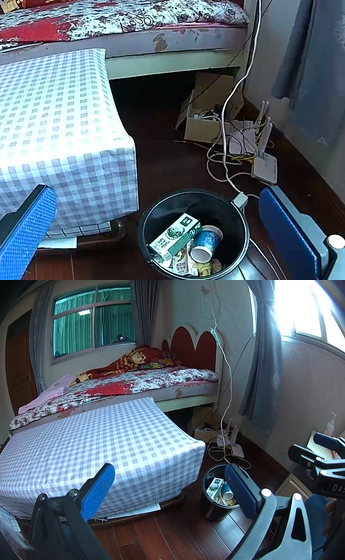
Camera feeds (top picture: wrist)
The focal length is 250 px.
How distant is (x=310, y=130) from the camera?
26.15 inches

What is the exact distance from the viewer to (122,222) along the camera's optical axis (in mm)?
670

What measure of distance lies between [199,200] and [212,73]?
76.5 cm

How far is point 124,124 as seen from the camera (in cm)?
119.1

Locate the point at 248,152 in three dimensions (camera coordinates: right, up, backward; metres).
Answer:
(0.322, -0.057, -1.018)

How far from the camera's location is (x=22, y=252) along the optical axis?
0.258 ft

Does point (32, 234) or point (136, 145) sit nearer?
point (32, 234)

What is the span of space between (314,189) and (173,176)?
57.6cm

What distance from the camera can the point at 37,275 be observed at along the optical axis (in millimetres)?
589

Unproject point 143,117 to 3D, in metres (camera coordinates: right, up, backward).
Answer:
(-0.147, 0.111, -1.241)

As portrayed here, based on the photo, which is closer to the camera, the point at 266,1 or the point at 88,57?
the point at 88,57

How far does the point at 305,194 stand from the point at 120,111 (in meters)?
0.98

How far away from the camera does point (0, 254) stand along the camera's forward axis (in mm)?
63

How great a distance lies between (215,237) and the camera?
0.60m

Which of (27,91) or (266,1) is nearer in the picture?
(27,91)

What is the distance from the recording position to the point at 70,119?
1.530ft

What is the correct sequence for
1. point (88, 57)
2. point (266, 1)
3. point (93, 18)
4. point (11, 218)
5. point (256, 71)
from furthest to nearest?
1. point (256, 71)
2. point (266, 1)
3. point (93, 18)
4. point (88, 57)
5. point (11, 218)

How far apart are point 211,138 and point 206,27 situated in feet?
1.59

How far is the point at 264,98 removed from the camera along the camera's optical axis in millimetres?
1130

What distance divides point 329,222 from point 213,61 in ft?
2.84

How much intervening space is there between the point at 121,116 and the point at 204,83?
0.45m

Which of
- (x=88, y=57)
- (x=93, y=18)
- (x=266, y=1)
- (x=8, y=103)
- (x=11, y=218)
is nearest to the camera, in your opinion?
(x=11, y=218)

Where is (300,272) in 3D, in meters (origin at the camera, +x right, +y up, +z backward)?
(0.049, -0.051, -0.075)
